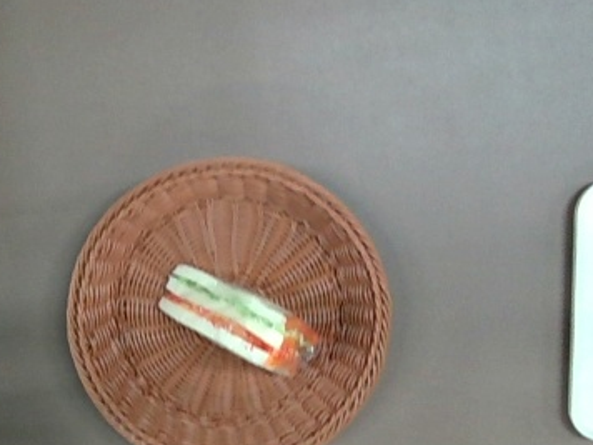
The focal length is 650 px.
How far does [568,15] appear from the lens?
648 mm

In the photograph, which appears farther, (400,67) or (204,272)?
(400,67)

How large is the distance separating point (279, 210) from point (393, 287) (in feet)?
0.461

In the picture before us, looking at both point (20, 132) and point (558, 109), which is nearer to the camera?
point (20, 132)

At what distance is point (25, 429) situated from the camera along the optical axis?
2.025 ft

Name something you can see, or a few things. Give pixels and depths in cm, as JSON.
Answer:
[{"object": "round reddish-brown basket", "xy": [117, 402], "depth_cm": 58.1}, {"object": "sandwich", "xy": [240, 322], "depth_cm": 52.9}]

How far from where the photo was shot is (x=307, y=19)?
0.618 m

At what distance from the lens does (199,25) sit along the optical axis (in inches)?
23.84

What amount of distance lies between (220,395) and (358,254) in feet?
0.639

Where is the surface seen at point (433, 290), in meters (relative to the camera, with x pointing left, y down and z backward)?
(-0.134, 0.068, -0.657)

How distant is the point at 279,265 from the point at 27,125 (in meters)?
0.274

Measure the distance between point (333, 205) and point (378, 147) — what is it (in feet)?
0.300

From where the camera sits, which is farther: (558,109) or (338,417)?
(558,109)

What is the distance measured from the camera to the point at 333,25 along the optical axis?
2.039ft

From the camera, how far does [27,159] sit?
595 millimetres

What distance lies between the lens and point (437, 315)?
25.96 inches

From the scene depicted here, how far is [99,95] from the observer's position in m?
0.599

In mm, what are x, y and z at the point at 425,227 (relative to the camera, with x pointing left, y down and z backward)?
(-124, 6, -650)
